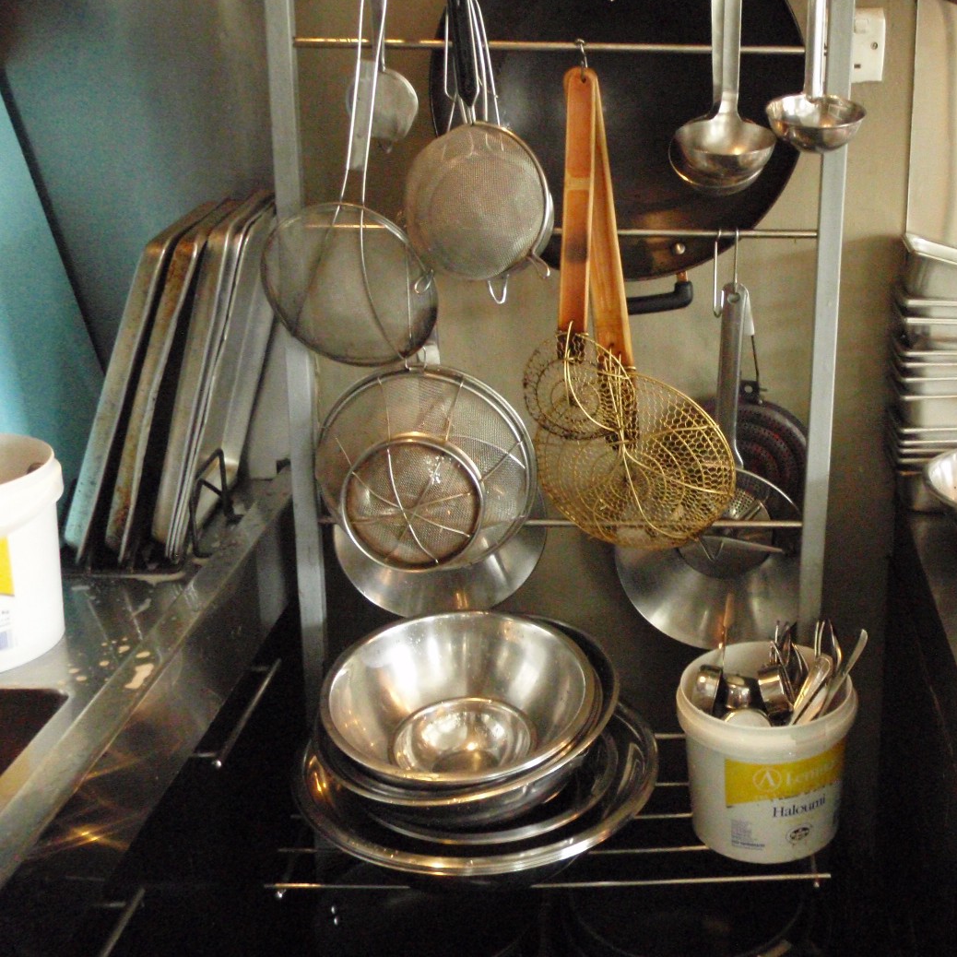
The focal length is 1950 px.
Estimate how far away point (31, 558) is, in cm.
195.9
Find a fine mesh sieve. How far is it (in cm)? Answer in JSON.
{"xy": [351, 262], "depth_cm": 215.9}
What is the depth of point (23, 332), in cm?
224.7
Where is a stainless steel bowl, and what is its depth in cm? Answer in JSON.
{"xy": [486, 795], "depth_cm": 204.1}
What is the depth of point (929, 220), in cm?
239.9
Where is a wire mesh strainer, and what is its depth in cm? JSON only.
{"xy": [626, 407], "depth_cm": 215.3}
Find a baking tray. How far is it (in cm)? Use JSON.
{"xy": [155, 394], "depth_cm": 214.7}
